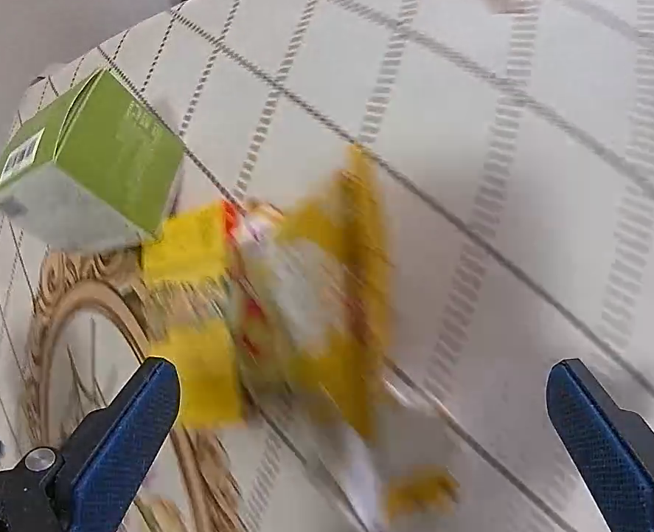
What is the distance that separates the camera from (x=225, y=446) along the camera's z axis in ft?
0.644

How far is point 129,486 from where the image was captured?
0.275 ft

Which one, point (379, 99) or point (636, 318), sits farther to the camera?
point (379, 99)

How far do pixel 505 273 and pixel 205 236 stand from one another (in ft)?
0.428

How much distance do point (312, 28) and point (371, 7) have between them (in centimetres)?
3.2

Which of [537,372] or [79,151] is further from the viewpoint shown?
[79,151]

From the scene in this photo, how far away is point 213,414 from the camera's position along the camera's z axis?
187 mm

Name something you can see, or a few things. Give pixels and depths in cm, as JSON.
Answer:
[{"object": "small crumpled white-and-yellow wrapper", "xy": [403, 471], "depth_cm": 15.9}, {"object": "yellow foil snack bag", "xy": [315, 294], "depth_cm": 12.8}, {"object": "flat yellow carton", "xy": [203, 378], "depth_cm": 19.3}, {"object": "green-and-white cardboard box", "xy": [94, 168], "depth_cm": 17.9}]

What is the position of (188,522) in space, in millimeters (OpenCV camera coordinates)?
(-73, 132, 201)

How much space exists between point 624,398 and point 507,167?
0.095 meters

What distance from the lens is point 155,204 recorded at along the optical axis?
0.213 meters

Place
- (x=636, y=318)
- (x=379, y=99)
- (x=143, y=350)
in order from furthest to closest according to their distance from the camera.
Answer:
1. (x=143, y=350)
2. (x=379, y=99)
3. (x=636, y=318)

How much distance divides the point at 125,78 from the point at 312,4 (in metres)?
0.148

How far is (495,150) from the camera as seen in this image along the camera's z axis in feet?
0.528

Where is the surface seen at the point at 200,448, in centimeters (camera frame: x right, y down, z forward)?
(-6.2, 8.8, 20.2)

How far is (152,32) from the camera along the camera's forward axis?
0.274m

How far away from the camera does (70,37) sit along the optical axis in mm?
613

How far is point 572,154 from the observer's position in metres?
0.147
